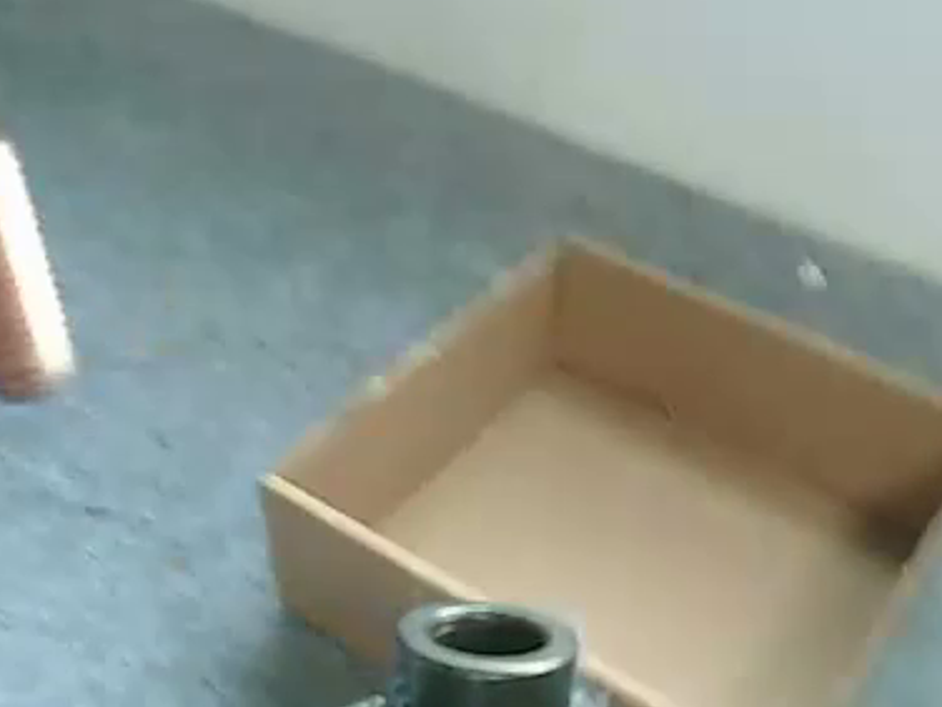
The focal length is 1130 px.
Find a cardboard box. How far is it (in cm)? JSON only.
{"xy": [620, 452], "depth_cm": 38.6}
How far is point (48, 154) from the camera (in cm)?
50.3
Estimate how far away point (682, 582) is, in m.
0.348
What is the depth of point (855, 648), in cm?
33.5
